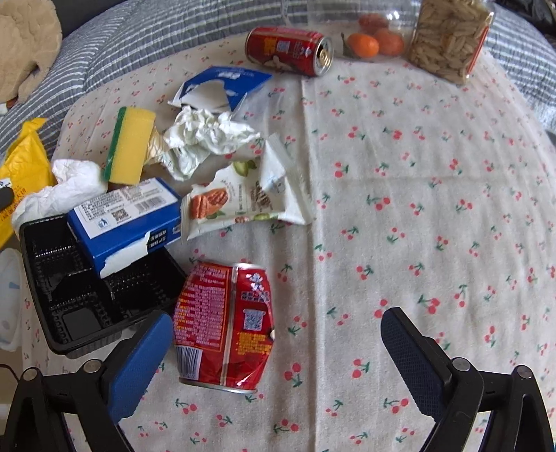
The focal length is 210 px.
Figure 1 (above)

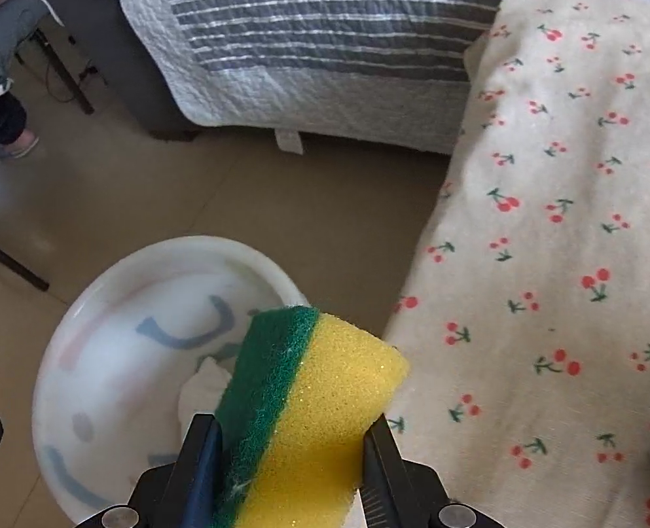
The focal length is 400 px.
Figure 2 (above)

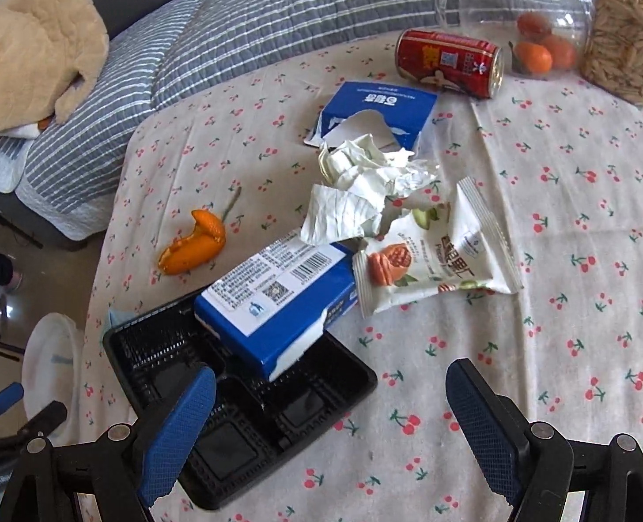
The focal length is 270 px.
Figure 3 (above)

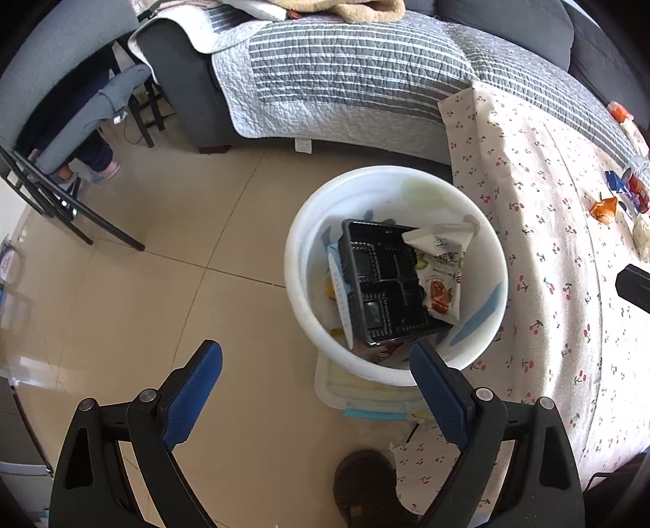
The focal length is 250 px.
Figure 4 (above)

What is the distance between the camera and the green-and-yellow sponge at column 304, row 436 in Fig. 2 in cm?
Looking through the camera, the green-and-yellow sponge at column 304, row 436 in Fig. 2 is about 10.2 centimetres away.
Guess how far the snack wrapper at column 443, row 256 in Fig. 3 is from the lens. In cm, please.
The snack wrapper at column 443, row 256 in Fig. 3 sits 20.0 centimetres from the camera.
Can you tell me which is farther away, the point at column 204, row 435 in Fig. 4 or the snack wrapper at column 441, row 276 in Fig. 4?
Given the point at column 204, row 435 in Fig. 4 and the snack wrapper at column 441, row 276 in Fig. 4, the farther one from the lens is the point at column 204, row 435 in Fig. 4.
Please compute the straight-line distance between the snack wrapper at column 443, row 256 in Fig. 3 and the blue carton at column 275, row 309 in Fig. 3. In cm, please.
The real-world distance between the snack wrapper at column 443, row 256 in Fig. 3 and the blue carton at column 275, row 309 in Fig. 3 is approximately 11.2 centimetres.
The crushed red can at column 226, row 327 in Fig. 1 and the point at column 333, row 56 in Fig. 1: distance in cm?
In the real scene, the crushed red can at column 226, row 327 in Fig. 1 and the point at column 333, row 56 in Fig. 1 are separated by 31.3 centimetres, point to point.
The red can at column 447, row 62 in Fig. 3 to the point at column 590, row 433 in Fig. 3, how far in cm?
In the real scene, the red can at column 447, row 62 in Fig. 3 and the point at column 590, row 433 in Fig. 3 are separated by 28.8 centimetres, point to point.
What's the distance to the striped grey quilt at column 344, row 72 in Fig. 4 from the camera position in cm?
The striped grey quilt at column 344, row 72 in Fig. 4 sits 36.9 centimetres from the camera.
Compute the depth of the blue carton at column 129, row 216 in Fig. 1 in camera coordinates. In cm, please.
The z-distance from the camera to the blue carton at column 129, row 216 in Fig. 1 is 16.8 centimetres.
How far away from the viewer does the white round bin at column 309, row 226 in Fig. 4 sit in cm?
Relative to the camera, the white round bin at column 309, row 226 in Fig. 4 sits at a depth of 20.5 centimetres.
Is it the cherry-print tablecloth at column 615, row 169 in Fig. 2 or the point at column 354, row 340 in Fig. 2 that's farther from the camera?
Measured from the camera, the farther of the cherry-print tablecloth at column 615, row 169 in Fig. 2 and the point at column 354, row 340 in Fig. 2 is the cherry-print tablecloth at column 615, row 169 in Fig. 2.
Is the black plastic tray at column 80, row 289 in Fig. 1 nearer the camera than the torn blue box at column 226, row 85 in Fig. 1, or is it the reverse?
Of the black plastic tray at column 80, row 289 in Fig. 1 and the torn blue box at column 226, row 85 in Fig. 1, the shallower in depth is the black plastic tray.
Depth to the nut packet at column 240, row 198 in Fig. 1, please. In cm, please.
The nut packet at column 240, row 198 in Fig. 1 has a depth from the camera of 20.6 centimetres.
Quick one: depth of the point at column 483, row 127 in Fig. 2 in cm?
Measured from the camera, the point at column 483, row 127 in Fig. 2 is 26.6 centimetres away.
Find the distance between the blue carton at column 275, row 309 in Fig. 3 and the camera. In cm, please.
The range from the camera to the blue carton at column 275, row 309 in Fig. 3 is 16.7 centimetres.
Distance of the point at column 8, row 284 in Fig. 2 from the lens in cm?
The point at column 8, row 284 in Fig. 2 lies at roughly 88.3 centimetres from the camera.
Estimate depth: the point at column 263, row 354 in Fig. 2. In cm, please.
Relative to the camera, the point at column 263, row 354 in Fig. 2 sits at a depth of 11.3 centimetres.
